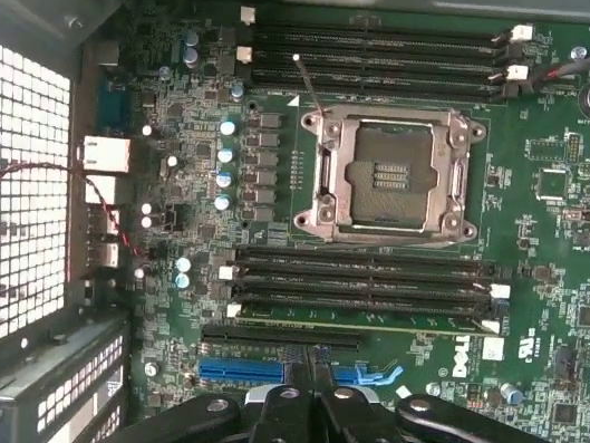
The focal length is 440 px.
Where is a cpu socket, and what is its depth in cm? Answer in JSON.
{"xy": [390, 165], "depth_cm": 24.5}
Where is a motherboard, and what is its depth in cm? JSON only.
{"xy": [425, 219], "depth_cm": 24.5}
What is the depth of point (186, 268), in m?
0.245
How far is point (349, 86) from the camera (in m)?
0.242
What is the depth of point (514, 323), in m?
0.252
